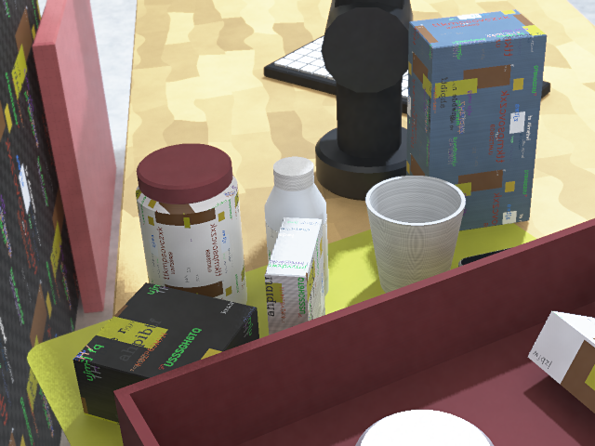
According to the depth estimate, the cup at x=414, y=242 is 28 in from the camera.
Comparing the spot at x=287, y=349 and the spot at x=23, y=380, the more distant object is the spot at x=23, y=380.
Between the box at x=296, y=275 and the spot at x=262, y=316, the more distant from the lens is the spot at x=262, y=316.
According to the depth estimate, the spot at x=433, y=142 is 31 in from the camera.
